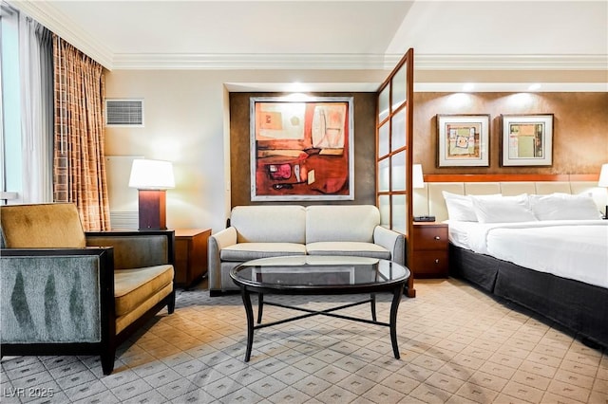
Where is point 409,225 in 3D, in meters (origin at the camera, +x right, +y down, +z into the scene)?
(0.98, 0.22, 3.11)

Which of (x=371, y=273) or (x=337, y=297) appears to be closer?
(x=371, y=273)

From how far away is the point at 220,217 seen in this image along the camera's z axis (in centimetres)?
398

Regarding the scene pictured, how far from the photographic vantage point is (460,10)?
121 inches

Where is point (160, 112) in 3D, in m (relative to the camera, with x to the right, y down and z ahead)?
(-1.69, -1.06, 3.95)

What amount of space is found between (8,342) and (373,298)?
2.19 metres

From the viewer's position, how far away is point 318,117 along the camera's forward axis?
4.25 meters

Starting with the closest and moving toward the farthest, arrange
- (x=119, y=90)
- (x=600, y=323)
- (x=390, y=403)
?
(x=390, y=403) < (x=600, y=323) < (x=119, y=90)

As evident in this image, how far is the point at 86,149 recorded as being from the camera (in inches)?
136

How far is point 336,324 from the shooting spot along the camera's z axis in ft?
8.17

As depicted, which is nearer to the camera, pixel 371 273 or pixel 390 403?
pixel 390 403

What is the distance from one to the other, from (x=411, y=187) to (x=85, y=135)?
3289 millimetres

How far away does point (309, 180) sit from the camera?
4.26 m

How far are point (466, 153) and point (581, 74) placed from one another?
1620 millimetres

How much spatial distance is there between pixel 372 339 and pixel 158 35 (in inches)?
137

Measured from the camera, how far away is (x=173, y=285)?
275 centimetres

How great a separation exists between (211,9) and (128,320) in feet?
8.50

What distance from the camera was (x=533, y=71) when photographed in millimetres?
4160

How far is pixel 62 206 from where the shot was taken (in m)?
2.39

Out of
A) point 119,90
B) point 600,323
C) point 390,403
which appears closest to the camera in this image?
point 390,403

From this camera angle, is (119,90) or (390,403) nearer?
(390,403)

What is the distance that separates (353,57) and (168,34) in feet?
6.64

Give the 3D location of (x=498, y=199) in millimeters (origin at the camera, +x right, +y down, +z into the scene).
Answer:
(2273, -28, 3932)
